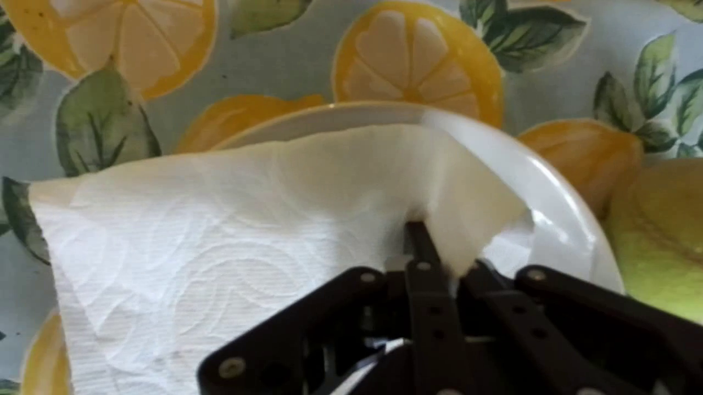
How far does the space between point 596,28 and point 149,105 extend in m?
0.195

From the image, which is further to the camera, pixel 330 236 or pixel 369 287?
pixel 330 236

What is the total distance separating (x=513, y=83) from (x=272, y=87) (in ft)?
0.347

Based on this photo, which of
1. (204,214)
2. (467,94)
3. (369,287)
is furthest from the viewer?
(467,94)

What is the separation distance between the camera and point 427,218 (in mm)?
157

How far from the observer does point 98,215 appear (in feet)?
0.487

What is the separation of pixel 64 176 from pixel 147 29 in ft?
0.217

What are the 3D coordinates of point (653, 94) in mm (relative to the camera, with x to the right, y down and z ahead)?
(141, -50, 191)

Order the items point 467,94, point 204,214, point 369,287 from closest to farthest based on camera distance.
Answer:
1. point 369,287
2. point 204,214
3. point 467,94

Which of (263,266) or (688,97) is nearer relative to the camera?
(263,266)

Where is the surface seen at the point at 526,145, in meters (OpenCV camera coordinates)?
(0.079, -0.025, 0.185)

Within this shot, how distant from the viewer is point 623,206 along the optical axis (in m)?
0.168

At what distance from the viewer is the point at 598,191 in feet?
0.635

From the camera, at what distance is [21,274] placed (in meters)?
0.160

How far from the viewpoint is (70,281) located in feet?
0.505

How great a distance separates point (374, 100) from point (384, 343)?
0.099 metres

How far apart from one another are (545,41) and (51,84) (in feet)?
0.666

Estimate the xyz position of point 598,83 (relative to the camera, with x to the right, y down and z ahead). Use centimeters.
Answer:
(11.2, -5.4, 18.6)

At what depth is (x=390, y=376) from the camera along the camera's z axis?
8.6 centimetres

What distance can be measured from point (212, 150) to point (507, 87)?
0.131 m

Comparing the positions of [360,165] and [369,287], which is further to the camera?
[360,165]

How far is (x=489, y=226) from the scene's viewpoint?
0.482 feet

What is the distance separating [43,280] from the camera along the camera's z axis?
0.161m
